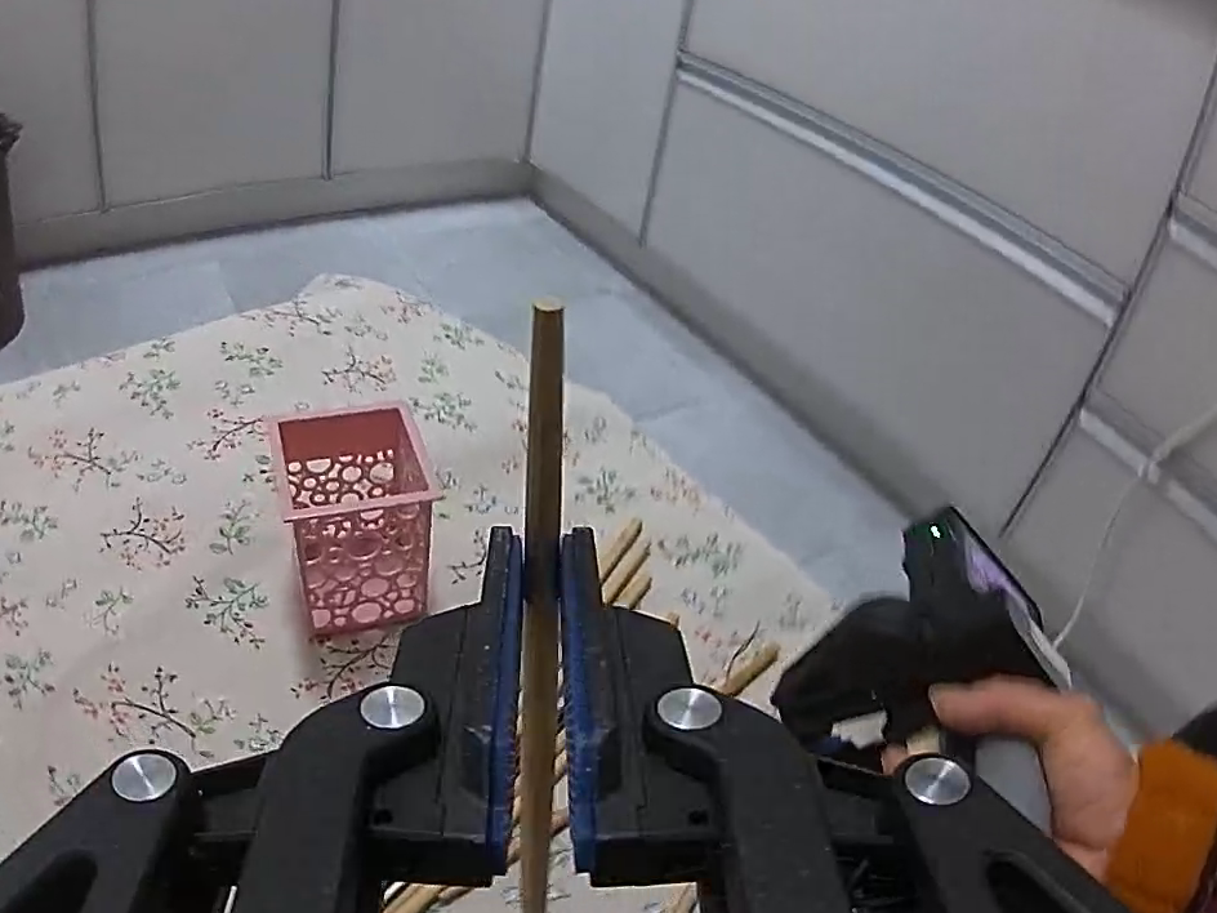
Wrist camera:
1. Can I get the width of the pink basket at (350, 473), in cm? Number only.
7.0
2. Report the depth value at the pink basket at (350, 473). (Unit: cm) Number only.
43.6
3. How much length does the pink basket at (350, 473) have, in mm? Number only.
120
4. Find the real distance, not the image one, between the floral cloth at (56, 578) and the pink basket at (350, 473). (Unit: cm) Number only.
19.5
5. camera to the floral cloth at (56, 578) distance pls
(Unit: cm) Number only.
39.0
